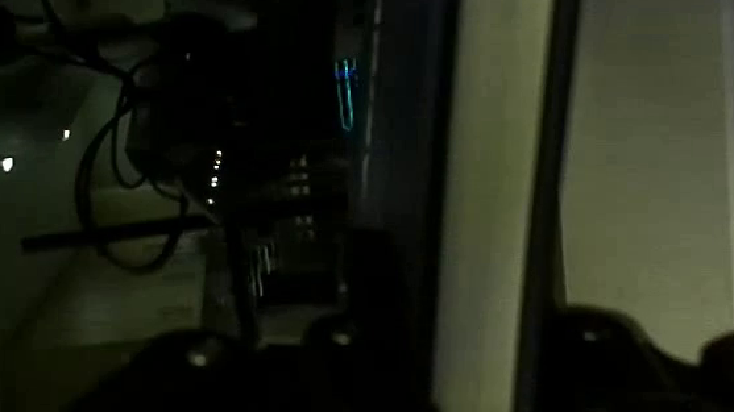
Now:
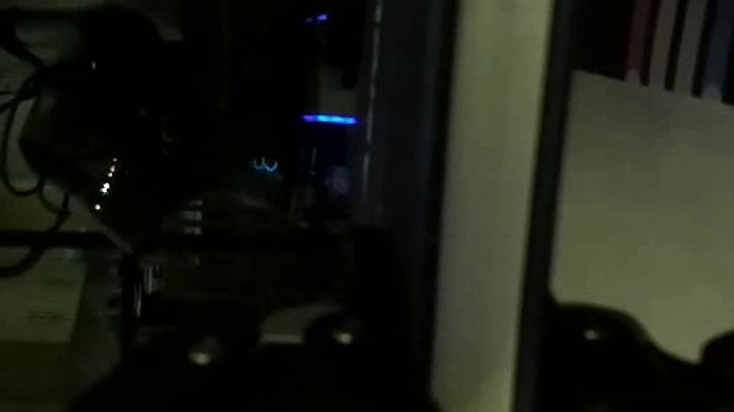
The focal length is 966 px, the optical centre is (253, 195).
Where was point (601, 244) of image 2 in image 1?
[593, 107]
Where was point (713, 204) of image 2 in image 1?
[663, 44]
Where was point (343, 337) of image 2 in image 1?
on the gripper
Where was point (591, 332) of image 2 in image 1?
on the gripper
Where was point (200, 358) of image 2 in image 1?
on the gripper
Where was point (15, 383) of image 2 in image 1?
hidden
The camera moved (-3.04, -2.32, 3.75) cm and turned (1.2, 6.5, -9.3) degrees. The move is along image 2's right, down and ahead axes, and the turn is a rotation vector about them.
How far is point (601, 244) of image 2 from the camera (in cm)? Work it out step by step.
Match in image 1: (593, 107)
Lens distortion: small
With the camera's turn undone = (593, 107) rotated by (-1.2, -6.5, 9.3) degrees = (482, 175)
Parallax in x = 482 − 601 = -119 px
Pixels from centre = 482 − 253 = 229 px
Depth = (focal length × move right − pixels from centre × move ahead) / parallax = (966 × (-3.04) − 229 × 3.75) / (-119) = (-2936.64 − 858.75) / (-119) = -3795.39 / (-119) = 31.9 cm
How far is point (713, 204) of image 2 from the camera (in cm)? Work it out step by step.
Match in image 1: (663, 44)
Lens distortion: small
With the camera's turn undone = (663, 44) rotated by (-1.2, -6.5, 9.3) degrees = (555, 127)
Parallax in x = 555 − 713 = -158 px
Pixels from centre = 555 − 253 = 302 px
Depth = (focal length × move right − pixels from centre × move ahead) / parallax = (966 × (-3.04) − 302 × 3.75) / (-158) = (-2936.64 − 1132.5) / (-158) = -4069.14 / (-158) = 25.8 cm
